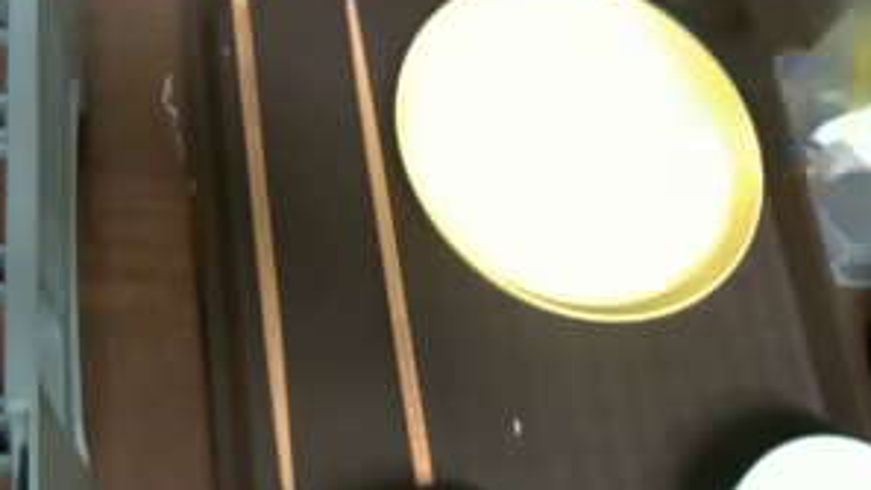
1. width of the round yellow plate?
0.185 metres
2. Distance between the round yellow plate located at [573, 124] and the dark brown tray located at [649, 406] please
0.145 metres
